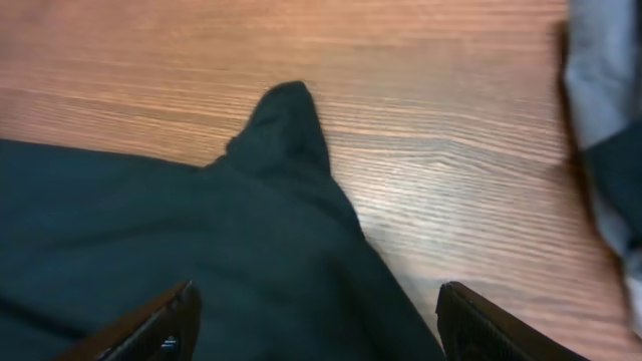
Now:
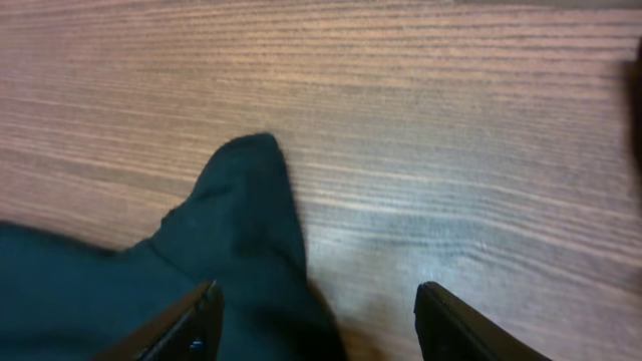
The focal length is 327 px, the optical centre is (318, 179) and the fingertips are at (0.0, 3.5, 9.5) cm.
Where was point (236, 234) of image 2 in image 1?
[285, 147]
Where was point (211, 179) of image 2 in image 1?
[261, 114]
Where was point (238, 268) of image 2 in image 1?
[287, 169]
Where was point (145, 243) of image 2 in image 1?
[222, 158]
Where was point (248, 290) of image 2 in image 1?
[293, 182]
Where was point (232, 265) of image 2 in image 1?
[283, 167]
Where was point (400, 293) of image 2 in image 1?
[394, 187]
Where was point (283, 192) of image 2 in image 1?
[313, 122]
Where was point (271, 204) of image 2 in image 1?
[304, 130]
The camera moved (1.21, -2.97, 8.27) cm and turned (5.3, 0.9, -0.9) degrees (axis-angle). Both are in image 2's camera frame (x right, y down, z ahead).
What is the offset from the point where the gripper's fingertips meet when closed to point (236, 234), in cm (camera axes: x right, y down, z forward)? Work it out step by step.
Same point in image 1: (285, 147)
Lens distortion: small
With the camera's turn undone = (285, 147) rotated by (-5.3, -0.9, 0.9) degrees = (280, 177)
Shift in y = 177 - 234 = -57 px
Pixels from centre = 177 - 179 = -2 px
Depth = (focal length * move down - pixels from centre * move ahead) / shift = (327 * (-2.97) - (-2) * 8.27) / (-57) = (-971.19 - (-16.54)) / (-57) = -954.65 / (-57) = 16.7 cm
Right of the camera = (x - centre x) * depth / focal length = (236 - 318) * 16.7 / 327 = -4.2 cm
Down from the camera = (y - centre y) * depth / focal length = (234 - 179) * 16.7 / 327 = 2.8 cm
Offset = (right, down, depth) - fingertips = (-4.2, 2.8, 16.7) - (0.0, 3.5, 9.5) = (-4.2, -0.7, 7.2) cm
Would the fingertips close on that exact spot? no
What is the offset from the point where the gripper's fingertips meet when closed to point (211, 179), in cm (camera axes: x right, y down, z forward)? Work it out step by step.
Same point in image 1: (261, 114)
Lens distortion: small
With the camera's turn undone = (261, 114) rotated by (-5.3, -0.9, 0.9) degrees = (257, 144)
Shift in x = 257 - 211 = 46 px
Pixels from centre = 257 - 318 = -61 px
Depth = (focal length * move right - pixels from centre * move ahead) / shift = (327 * 1.21 - (-61) * 8.27) / 46 = (395.67 - (-504.47)) / 46 = 900.14 / 46 = 19.6 cm
Right of the camera = (x - centre x) * depth / focal length = (211 - 318) * 19.6 / 327 = -6.4 cm
Down from the camera = (y - centre y) * depth / focal length = (179 - 179) * 19.6 / 327 = 0.0 cm
Offset = (right, down, depth) - fingertips = (-6.4, 0.0, 19.6) - (0.0, 3.5, 9.5) = (-6.4, -3.5, 10.1) cm
Would the fingertips close on that exact spot? no
